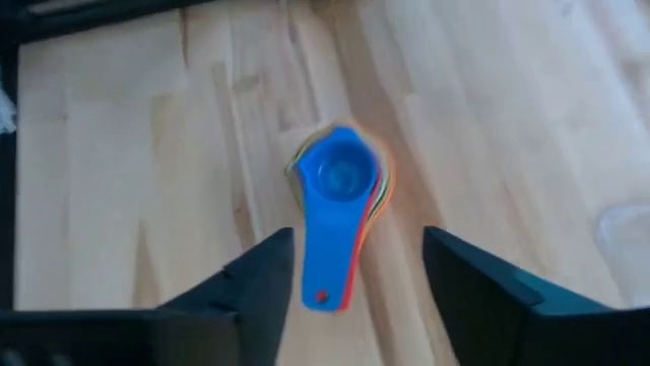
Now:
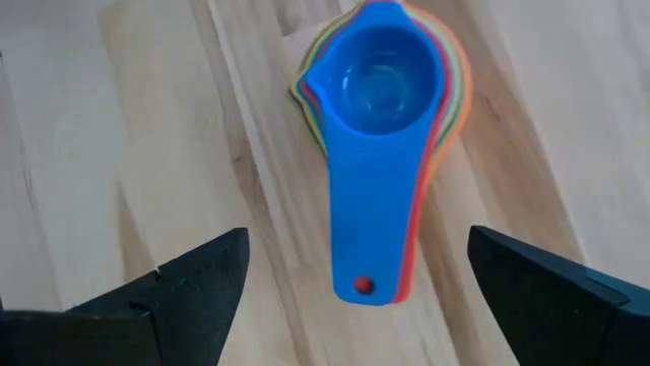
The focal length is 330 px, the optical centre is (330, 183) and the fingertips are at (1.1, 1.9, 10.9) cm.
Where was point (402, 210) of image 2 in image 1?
[348, 248]
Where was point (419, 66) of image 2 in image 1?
[363, 165]
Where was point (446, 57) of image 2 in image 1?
[379, 160]
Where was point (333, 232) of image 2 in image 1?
[306, 261]
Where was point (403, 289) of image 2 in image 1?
[346, 300]
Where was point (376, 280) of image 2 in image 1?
[329, 293]
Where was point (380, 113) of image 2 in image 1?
[339, 190]
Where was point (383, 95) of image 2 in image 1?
[341, 179]
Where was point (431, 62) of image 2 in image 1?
[369, 163]
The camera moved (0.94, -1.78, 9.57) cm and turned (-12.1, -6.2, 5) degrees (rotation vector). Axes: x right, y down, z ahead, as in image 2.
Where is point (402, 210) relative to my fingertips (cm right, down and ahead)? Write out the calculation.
Same point in image 1: (348, 248)
Lens distortion: small
Corrected for the turn = (348, 248) rotated by (12.1, 6.2, -5) degrees = (386, 175)
Parallax in y = 175 - 210 = -35 px
Pixels from centre = 175 - 183 = -8 px
Depth = (focal length × move down - pixels from centre × move ahead) / parallax = (330 × (-1.78) - (-8) × 9.57) / (-35) = (-587.4 - (-76.56)) / (-35) = -510.84 / (-35) = 14.6 cm
Right of the camera = (x - centre x) × depth / focal length = (402 - 330) × 14.6 / 330 = 3.2 cm
Down from the camera = (y - centre y) × depth / focal length = (210 - 183) × 14.6 / 330 = 1.2 cm
From the fingertips = (right, down, depth) - fingertips = (3.2, 1.2, 14.6) - (1.1, 1.9, 10.9) = (2.1, -0.7, 3.7) cm
Between the fingers? no
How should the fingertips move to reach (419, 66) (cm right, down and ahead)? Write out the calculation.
Same point in image 1: (363, 165)
Lens distortion: small
Corrected for the turn = (363, 165) rotated by (12.1, 6.2, -5) degrees = (397, 88)
Parallax in x = 397 - 419 = -22 px
Pixels from centre = 397 - 330 = 67 px
Depth = (focal length × move right - pixels from centre × move ahead) / parallax = (330 × 0.94 - 67 × 9.57) / (-22) = (310.2 - 641.19) / (-22) = -330.99 / (-22) = 15.0 cm
Right of the camera = (x - centre x) × depth / focal length = (419 - 330) × 15.0 / 330 = 4.0 cm
Down from the camera = (y - centre y) × depth / focal length = (66 - 183) × 15.0 / 330 = -5.3 cm
From the fingertips = (right, down, depth) - fingertips = (4.0, -5.3, 15.0) - (1.1, 1.9, 10.9) = (2.9, -7.2, 4.1) cm
Between the fingers? no
